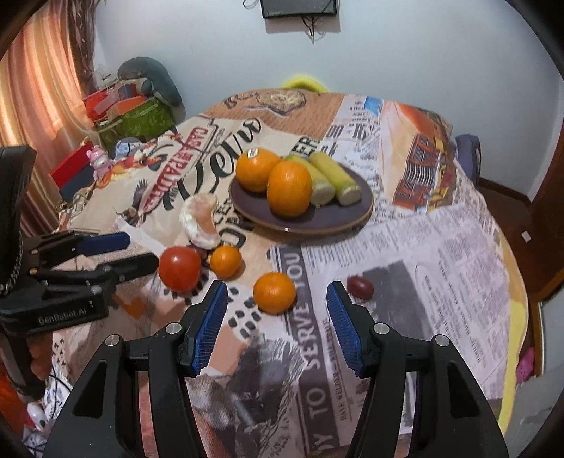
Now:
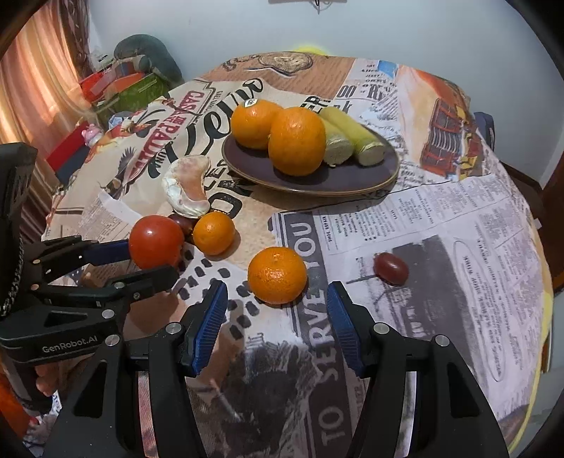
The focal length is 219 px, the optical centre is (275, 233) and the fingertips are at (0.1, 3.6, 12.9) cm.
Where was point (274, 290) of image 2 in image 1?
[272, 302]
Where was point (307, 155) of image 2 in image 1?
[296, 202]
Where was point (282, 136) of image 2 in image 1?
[278, 187]
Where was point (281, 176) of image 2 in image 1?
[276, 217]
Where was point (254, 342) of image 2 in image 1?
[258, 340]
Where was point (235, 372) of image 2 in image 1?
[244, 362]
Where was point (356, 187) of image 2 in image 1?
[336, 225]
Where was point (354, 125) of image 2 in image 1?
[337, 171]
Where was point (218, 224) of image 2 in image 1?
[230, 254]
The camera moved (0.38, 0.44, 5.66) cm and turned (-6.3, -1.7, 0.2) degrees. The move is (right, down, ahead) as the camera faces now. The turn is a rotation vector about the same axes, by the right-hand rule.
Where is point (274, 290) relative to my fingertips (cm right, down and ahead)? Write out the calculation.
In image 1: (272, 302)
Lens distortion: too large to triangulate
Depth by eye ≈ 12.5 cm
Right of the camera ≈ -0.1 cm
Down from the camera ≈ 3.4 cm
Offset = (right, down, depth) - fingertips = (-0.1, 3.4, 12.5) - (0.1, 3.6, 12.9) = (-0.2, -0.2, -0.4) cm
If I closed now, would that point be between the fingertips? yes
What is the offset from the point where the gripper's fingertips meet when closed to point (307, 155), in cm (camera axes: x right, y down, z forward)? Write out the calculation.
In image 1: (296, 202)
Lens distortion: too large to triangulate
Depth by eye ≈ 16.3 cm
Right of the camera ≈ 2.5 cm
Down from the camera ≈ -6.1 cm
Offset = (right, down, depth) - fingertips = (2.5, -6.1, 16.3) - (0.1, 3.6, 12.9) = (2.4, -9.7, 3.4) cm
If I closed now, would that point be between the fingertips? no
